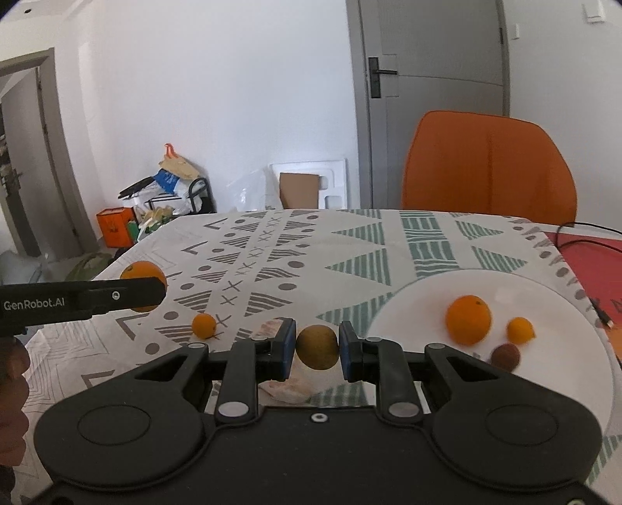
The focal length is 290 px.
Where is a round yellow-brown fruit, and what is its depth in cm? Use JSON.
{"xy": [317, 347], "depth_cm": 11.8}
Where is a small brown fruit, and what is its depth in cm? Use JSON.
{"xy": [504, 356], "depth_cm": 17.8}
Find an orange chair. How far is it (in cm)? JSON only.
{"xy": [490, 167], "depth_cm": 61.9}
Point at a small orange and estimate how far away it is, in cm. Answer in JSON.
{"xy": [203, 325], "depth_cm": 25.7}
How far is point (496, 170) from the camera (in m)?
0.61
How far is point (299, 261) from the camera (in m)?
0.36
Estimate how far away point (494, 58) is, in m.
1.10
